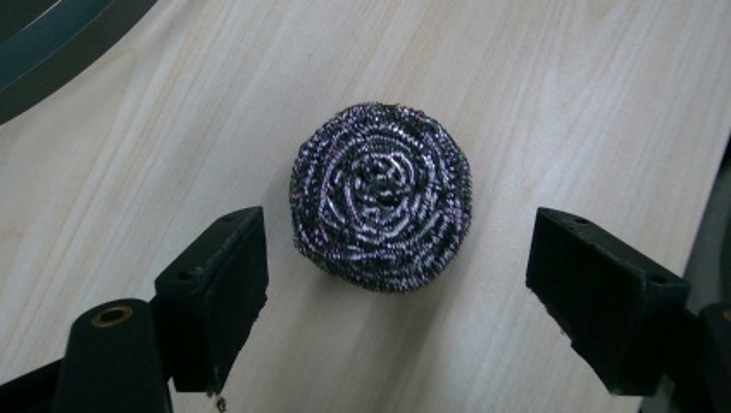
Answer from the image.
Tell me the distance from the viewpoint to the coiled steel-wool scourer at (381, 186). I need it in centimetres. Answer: about 10.5 centimetres
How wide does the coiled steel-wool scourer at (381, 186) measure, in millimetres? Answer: about 53 millimetres
